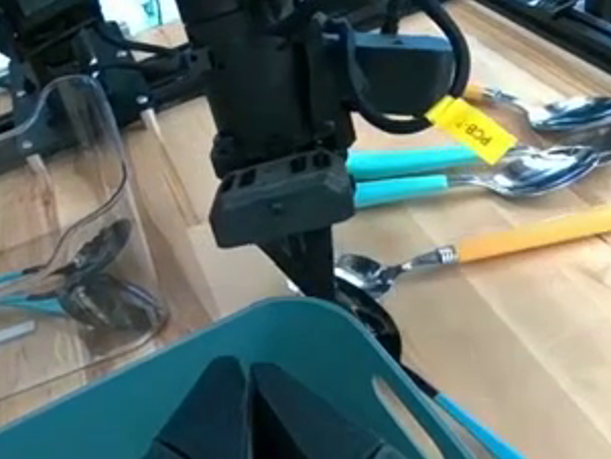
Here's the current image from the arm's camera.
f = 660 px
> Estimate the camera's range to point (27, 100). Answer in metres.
Roughly 0.601m.
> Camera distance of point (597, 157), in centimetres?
About 42.6cm.
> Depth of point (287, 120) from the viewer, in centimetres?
Estimated at 29.4cm.
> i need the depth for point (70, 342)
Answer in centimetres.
36.7cm, roughly.
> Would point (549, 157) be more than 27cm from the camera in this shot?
Yes.
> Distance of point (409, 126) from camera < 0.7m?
Yes.
